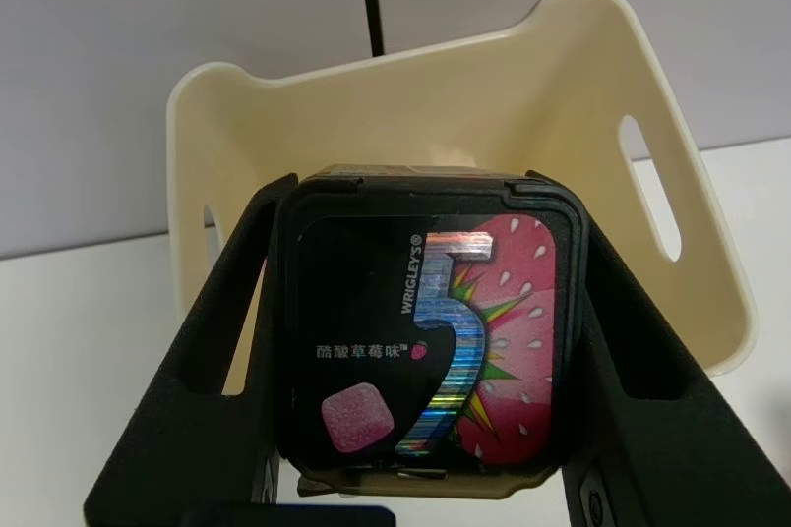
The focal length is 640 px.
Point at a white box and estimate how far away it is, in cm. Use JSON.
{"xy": [553, 103], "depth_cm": 20.8}
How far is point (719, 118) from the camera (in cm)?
25.0
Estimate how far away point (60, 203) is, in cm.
25.5
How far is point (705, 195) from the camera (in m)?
0.14
